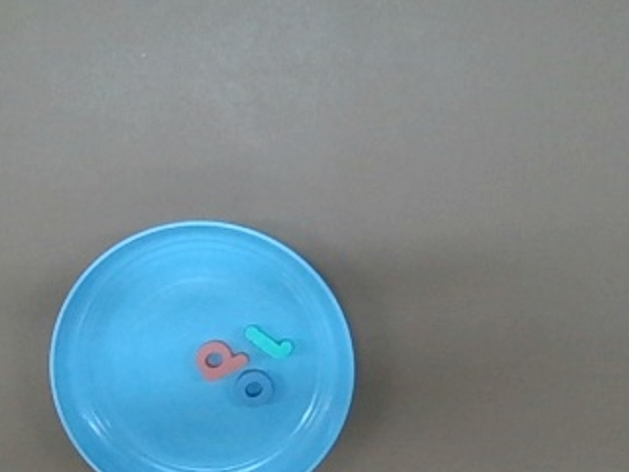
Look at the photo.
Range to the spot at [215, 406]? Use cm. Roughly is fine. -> About 50 centimeters.
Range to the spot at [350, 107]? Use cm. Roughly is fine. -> About 50 centimeters.
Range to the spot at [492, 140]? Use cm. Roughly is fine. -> About 51 centimeters.
